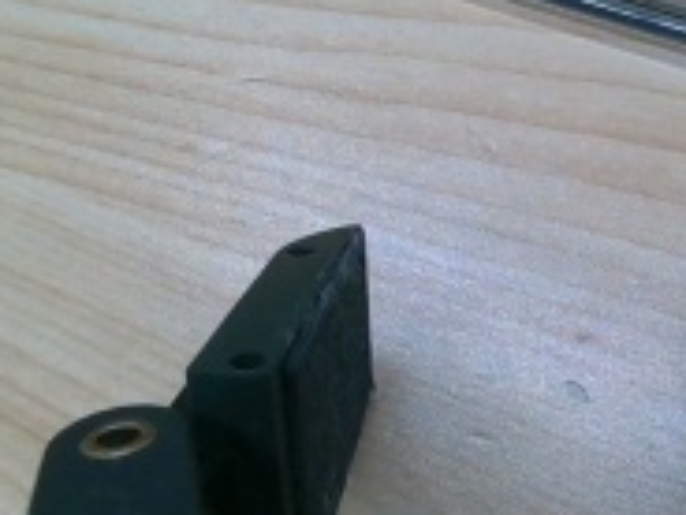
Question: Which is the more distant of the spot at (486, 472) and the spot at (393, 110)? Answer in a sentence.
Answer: I'd go with the spot at (393, 110).

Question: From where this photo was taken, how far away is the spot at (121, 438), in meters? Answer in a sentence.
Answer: I'd estimate 0.067 m.

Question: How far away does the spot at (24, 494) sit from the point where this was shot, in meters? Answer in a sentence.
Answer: I'd estimate 0.109 m.

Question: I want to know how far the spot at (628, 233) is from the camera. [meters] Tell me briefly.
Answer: 0.112 m.

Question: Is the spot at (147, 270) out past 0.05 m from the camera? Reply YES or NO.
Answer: YES.

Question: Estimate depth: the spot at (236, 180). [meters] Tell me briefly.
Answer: 0.128 m or so.

